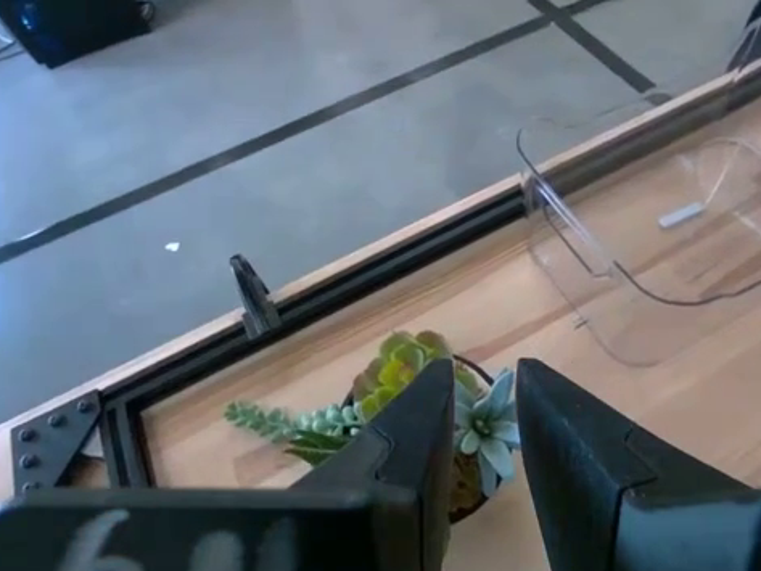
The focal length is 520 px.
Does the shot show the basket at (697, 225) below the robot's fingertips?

No.

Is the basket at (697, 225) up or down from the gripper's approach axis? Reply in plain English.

Go down.

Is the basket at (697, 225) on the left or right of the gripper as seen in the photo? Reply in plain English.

Right.

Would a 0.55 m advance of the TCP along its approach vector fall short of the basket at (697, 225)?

No

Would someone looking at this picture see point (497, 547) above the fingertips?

No.

